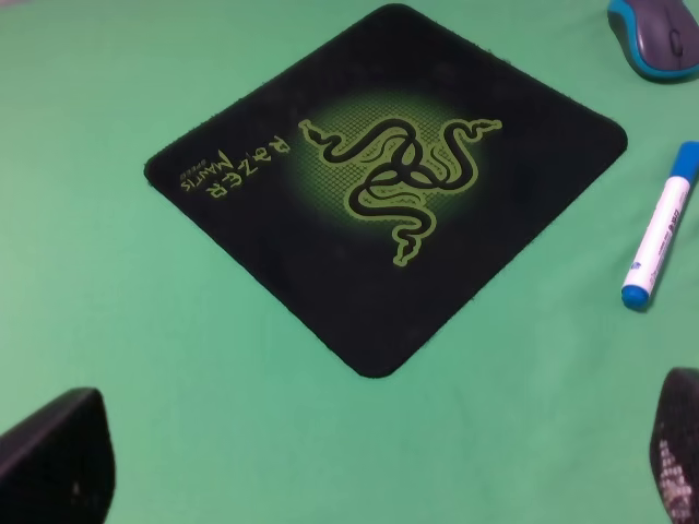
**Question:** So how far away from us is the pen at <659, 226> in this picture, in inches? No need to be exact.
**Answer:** 17 inches.

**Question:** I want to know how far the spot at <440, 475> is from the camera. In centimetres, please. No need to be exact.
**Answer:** 36 centimetres.

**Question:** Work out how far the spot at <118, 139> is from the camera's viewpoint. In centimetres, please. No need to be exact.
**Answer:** 50 centimetres.

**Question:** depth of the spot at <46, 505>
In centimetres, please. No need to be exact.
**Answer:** 10 centimetres.

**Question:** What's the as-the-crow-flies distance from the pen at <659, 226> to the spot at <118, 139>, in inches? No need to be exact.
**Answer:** 15 inches.

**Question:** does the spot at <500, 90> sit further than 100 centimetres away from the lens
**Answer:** No.

